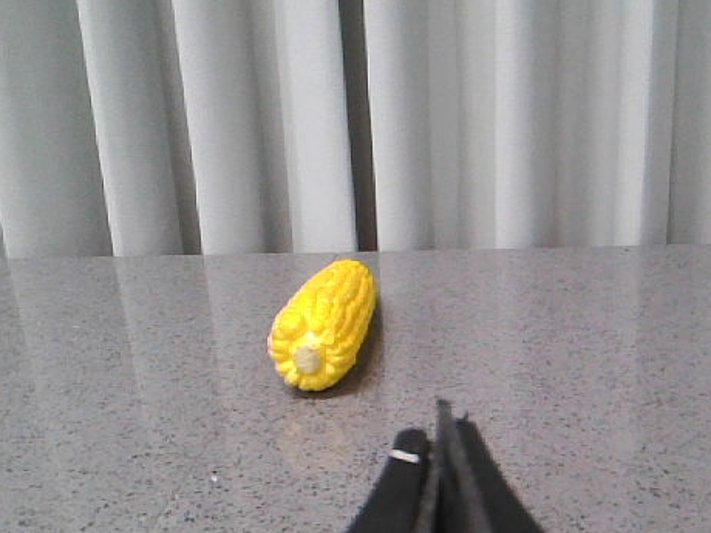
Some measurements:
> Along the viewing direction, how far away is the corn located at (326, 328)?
41.5 centimetres
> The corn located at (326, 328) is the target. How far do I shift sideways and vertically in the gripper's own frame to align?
left 5.9 centimetres, down 10.2 centimetres
